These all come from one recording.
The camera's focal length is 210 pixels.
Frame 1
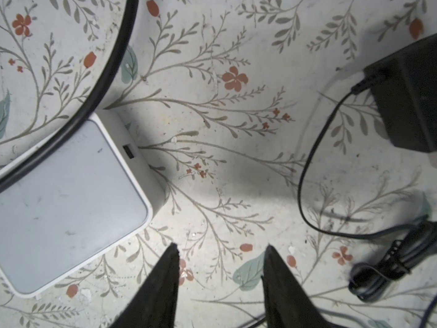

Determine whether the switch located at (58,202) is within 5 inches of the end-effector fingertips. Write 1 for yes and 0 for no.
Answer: 1
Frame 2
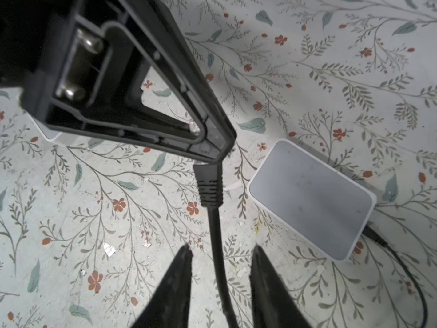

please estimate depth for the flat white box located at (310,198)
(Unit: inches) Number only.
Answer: 7.7
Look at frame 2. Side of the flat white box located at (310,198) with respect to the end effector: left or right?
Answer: right
